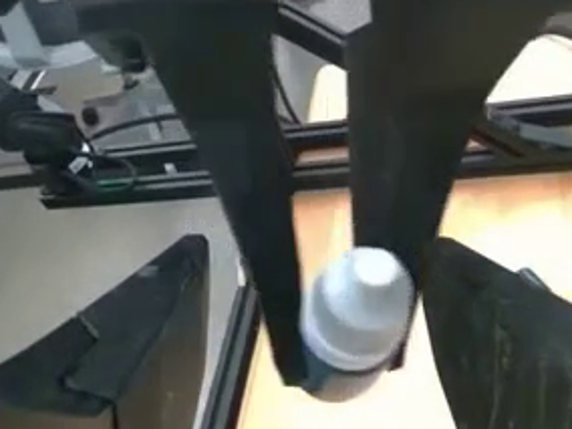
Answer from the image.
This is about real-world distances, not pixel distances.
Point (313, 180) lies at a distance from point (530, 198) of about 8 inches.
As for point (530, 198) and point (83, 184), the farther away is point (83, 184).
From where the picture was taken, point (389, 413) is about 18 inches away.
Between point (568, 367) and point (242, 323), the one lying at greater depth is point (242, 323).
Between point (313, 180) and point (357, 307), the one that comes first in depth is point (357, 307).
